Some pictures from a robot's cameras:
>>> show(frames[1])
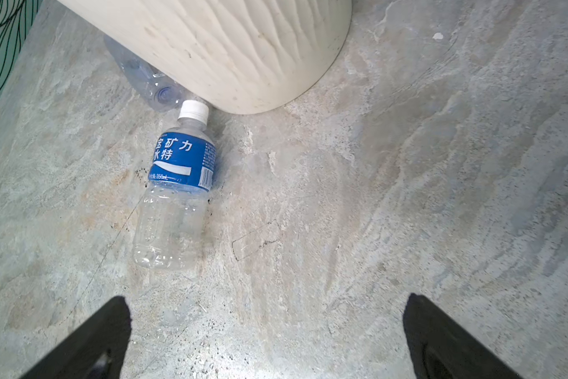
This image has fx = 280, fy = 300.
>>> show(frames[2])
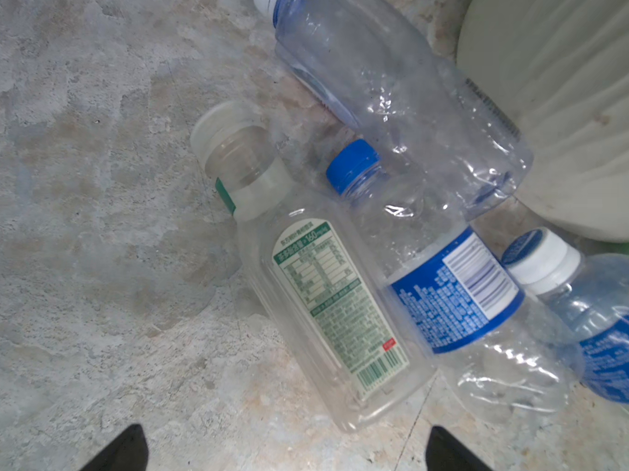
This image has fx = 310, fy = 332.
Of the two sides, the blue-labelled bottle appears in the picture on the right.
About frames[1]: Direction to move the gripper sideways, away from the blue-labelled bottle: right.
